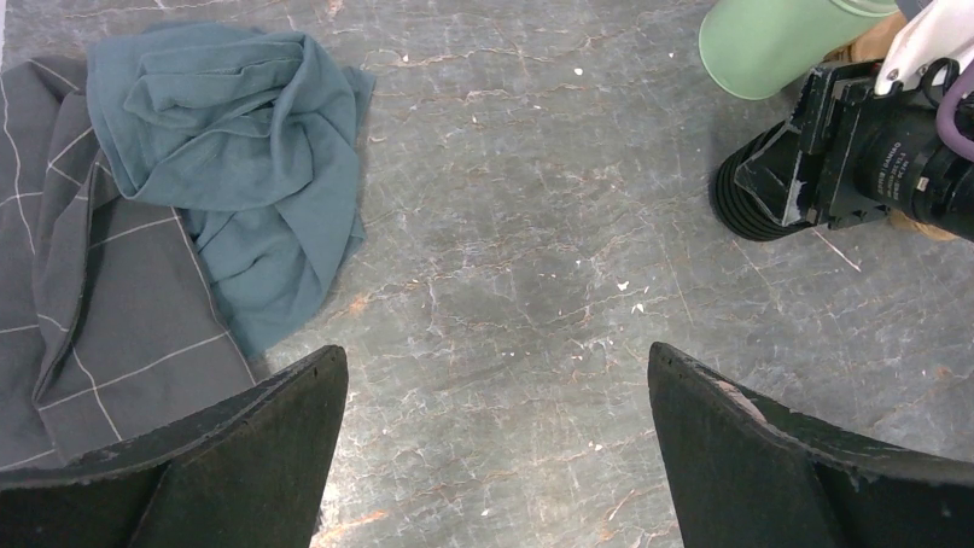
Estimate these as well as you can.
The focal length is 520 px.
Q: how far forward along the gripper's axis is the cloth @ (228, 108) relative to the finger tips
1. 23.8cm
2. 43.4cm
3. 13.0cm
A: 1
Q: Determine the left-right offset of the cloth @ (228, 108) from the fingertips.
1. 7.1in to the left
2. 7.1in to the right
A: 1
